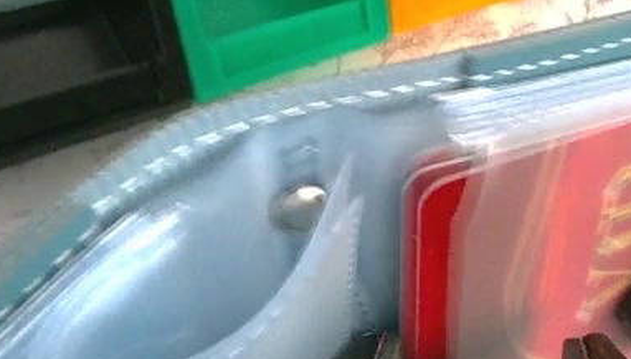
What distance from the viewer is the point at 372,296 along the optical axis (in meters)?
0.090

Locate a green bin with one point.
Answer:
[263, 25]

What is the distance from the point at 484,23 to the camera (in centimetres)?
48.1

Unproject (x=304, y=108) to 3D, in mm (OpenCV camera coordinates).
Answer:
(-1, -7, 76)

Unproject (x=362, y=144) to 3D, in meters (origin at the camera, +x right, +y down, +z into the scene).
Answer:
(0.005, -0.004, 0.078)

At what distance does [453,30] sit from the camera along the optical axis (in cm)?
47.2

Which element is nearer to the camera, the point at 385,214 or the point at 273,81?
the point at 385,214

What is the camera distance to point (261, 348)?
0.277ft

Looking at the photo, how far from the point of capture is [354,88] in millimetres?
76

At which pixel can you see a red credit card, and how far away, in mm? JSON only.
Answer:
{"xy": [544, 215], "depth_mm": 87}

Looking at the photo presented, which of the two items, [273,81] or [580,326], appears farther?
[273,81]

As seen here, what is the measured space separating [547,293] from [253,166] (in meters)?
0.045

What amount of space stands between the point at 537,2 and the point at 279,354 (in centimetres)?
47.3

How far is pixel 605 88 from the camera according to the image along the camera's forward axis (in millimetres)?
79

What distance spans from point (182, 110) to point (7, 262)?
0.305 metres

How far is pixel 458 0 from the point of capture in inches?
17.39

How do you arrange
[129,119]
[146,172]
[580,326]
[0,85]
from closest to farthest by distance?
[146,172] < [580,326] < [129,119] < [0,85]

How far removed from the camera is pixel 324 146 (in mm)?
79

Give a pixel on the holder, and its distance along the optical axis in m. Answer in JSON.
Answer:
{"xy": [180, 161], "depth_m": 0.077}
